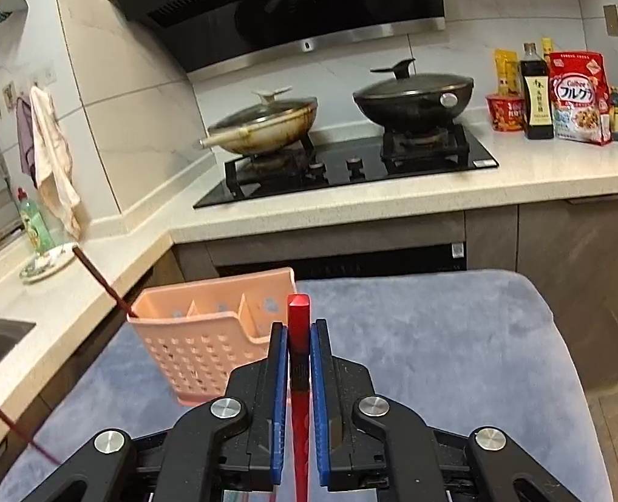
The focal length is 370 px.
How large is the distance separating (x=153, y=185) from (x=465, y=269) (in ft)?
2.874

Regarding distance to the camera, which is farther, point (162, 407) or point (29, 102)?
point (29, 102)

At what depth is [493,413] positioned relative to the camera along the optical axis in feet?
1.096

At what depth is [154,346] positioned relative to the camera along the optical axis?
390 millimetres

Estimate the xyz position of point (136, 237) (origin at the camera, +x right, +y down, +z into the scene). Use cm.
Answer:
(-42.7, -3.2, 86.8)

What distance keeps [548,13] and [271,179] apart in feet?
3.593

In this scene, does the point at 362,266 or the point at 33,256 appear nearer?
the point at 362,266

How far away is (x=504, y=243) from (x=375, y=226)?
0.947 ft

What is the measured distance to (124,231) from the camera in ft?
2.982

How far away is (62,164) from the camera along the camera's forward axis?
825 millimetres

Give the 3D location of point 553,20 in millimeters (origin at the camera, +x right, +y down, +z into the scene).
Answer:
(831, -767, 888)

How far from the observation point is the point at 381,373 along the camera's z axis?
1.401 feet

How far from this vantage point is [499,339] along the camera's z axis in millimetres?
420

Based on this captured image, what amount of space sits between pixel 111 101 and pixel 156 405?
2.652 feet

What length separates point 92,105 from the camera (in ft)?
2.598

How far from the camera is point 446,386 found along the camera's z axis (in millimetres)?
383

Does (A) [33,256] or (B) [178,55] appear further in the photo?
(B) [178,55]

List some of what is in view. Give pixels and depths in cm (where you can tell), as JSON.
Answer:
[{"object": "pink perforated utensil basket", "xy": [201, 350], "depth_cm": 37.8}, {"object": "bright red chopstick", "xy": [300, 441]}]
